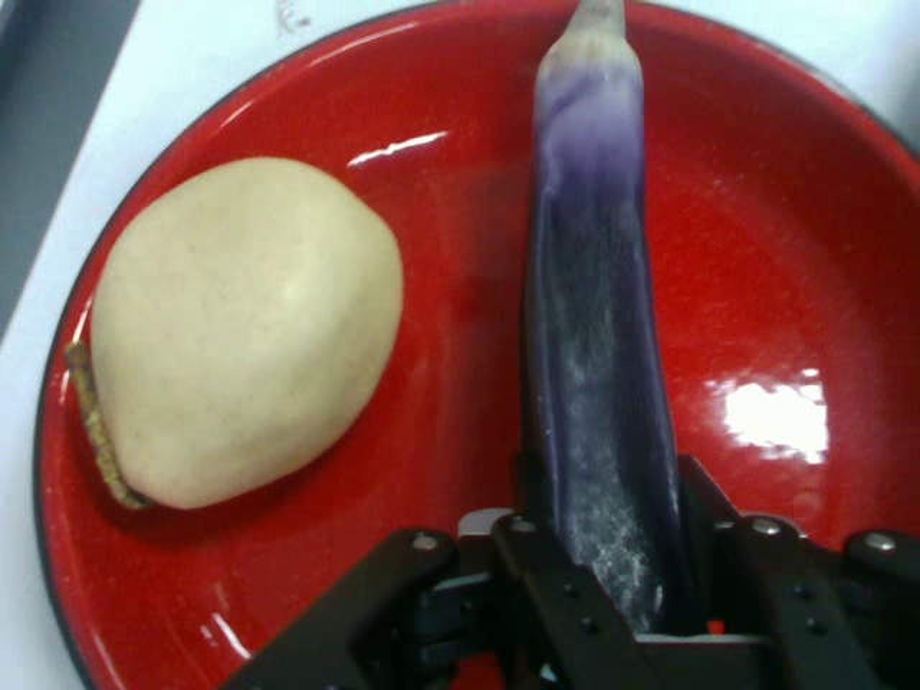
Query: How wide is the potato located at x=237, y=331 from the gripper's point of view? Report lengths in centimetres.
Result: Maybe 9cm.
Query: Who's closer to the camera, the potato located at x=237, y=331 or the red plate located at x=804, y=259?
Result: It's the potato.
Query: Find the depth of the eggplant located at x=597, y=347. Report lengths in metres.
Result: I'd say 0.18m.
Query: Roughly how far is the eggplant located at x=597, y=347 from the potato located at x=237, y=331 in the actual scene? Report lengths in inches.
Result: Roughly 3in.
